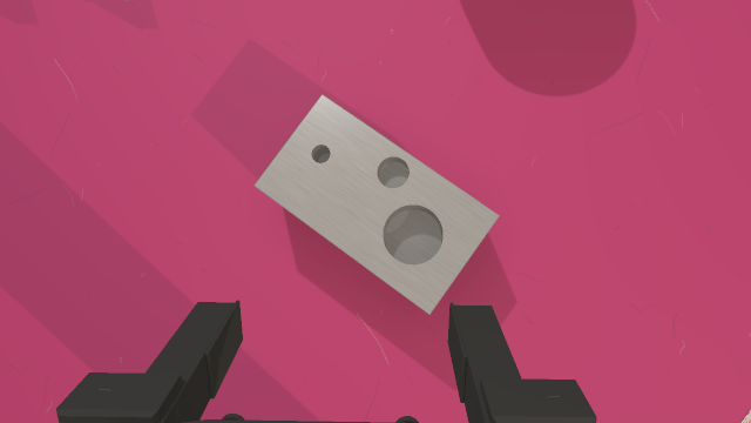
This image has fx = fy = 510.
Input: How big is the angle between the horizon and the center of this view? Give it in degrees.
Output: 81°.
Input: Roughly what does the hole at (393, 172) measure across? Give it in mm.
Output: 19 mm.
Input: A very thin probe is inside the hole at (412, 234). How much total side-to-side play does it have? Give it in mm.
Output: 35 mm.
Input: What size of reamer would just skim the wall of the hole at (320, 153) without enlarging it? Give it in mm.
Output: 11 mm.
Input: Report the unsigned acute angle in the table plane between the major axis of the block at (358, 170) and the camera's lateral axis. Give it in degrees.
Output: 36°.
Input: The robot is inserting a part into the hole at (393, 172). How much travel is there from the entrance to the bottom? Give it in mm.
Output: 12 mm.
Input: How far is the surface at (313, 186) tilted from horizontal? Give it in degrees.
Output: 0°.
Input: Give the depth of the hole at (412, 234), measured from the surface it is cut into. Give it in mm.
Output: 19 mm.
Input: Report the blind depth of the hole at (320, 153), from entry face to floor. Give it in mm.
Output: 21 mm.
